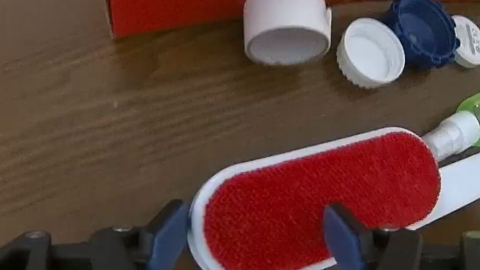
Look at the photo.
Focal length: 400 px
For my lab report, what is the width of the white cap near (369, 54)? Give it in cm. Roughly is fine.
4

